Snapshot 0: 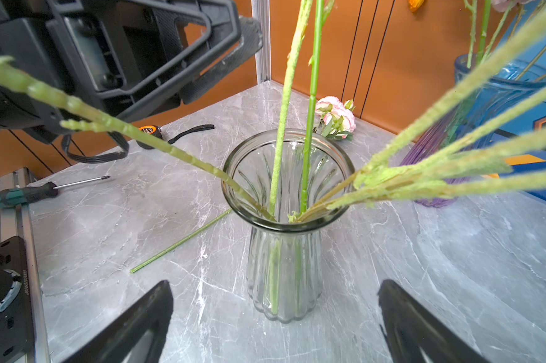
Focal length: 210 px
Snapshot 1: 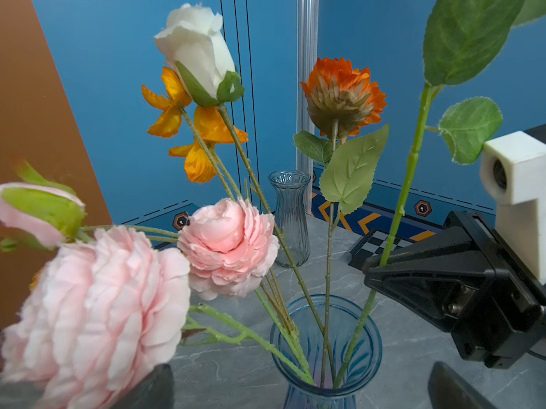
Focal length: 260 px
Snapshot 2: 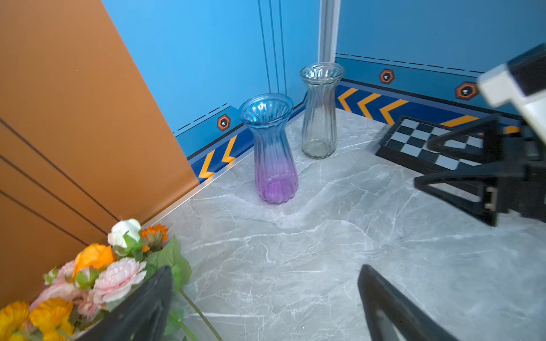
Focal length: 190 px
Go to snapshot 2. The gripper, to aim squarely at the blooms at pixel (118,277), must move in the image down.
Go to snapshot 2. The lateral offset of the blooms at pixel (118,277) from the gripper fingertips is 21.4cm left.
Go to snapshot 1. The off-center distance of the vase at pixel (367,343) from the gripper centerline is 6.4cm right.
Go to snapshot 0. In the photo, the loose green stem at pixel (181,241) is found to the left of the gripper.
